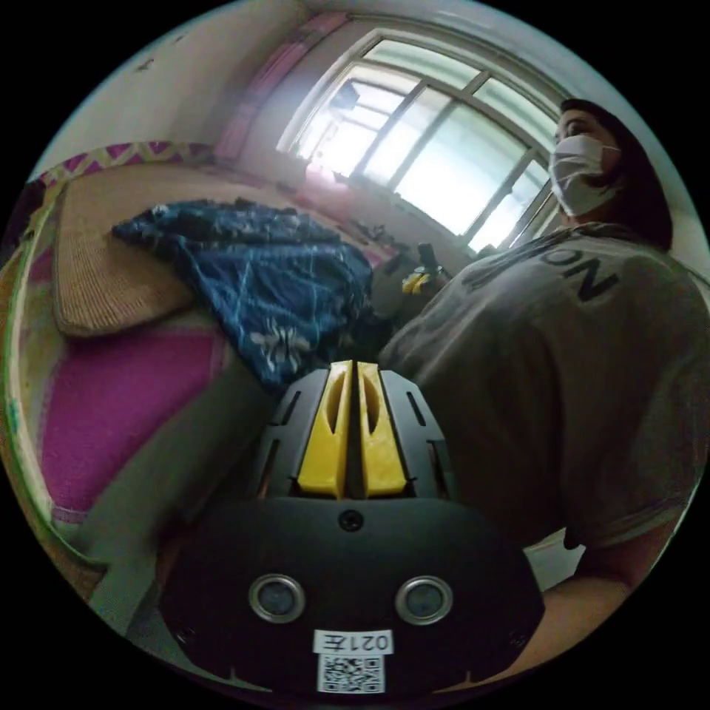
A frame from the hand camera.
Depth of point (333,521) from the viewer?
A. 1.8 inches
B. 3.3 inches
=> A
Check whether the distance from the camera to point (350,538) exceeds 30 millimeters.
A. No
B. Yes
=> B
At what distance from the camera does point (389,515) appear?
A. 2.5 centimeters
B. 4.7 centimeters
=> B
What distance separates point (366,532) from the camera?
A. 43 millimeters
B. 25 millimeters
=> A
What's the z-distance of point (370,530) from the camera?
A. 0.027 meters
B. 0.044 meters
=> B
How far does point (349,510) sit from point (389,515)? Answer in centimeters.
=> 1.1 centimeters
